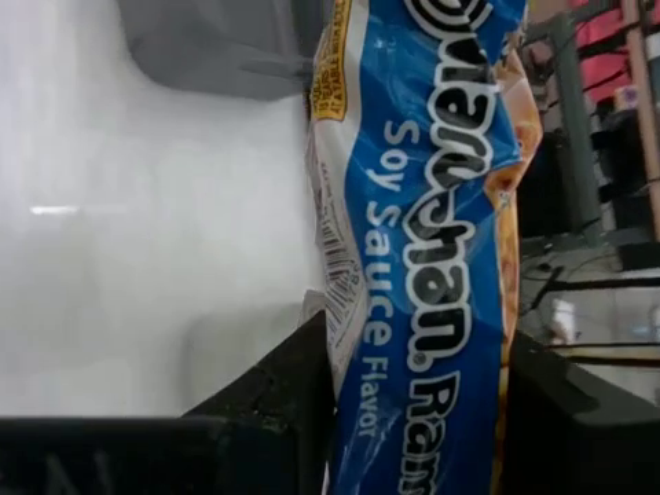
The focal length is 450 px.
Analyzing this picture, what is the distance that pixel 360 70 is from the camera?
7.1 cm

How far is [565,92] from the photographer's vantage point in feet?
7.026

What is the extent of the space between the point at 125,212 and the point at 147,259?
28 millimetres

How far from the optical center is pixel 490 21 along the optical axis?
0.231 feet

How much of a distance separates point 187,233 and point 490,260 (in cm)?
23.2

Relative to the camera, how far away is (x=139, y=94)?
26.1cm

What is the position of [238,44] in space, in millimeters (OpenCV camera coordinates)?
(-46, -103, 228)

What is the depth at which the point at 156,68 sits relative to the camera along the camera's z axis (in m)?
0.255

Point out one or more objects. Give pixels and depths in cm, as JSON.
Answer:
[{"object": "blue soy-sauce packet", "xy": [436, 275], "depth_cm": 6.6}]

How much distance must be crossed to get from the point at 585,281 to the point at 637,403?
2725 millimetres

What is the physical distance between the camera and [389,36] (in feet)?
0.237

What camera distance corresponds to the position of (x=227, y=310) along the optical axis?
28.4cm

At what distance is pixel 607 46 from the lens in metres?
2.244

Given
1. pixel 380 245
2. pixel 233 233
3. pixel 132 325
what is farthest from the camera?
pixel 233 233

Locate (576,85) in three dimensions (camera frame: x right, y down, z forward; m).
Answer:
(1.205, -0.789, 2.117)

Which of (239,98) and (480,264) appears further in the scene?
(239,98)

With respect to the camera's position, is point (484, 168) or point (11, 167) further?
point (11, 167)

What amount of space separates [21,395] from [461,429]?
0.213m
